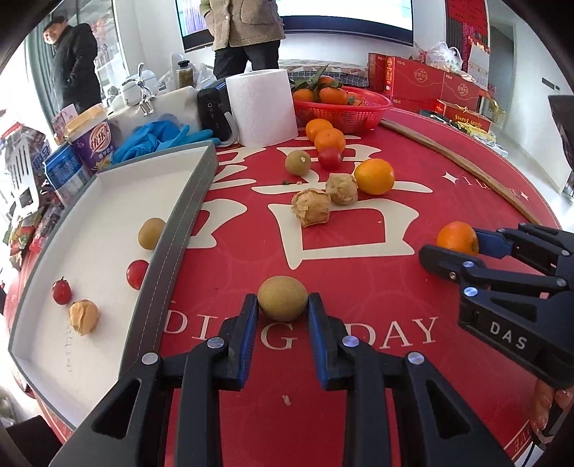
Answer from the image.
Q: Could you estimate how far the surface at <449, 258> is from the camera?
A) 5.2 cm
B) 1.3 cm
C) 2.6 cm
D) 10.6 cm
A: D
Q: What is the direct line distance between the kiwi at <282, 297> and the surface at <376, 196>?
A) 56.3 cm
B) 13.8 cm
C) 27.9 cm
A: B
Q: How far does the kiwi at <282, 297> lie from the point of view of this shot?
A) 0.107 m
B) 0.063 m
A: A
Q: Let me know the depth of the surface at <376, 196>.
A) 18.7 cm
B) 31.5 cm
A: A
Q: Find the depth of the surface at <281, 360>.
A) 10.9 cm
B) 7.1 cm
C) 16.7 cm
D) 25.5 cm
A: A
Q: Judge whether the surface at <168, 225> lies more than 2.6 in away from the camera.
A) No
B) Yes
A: B
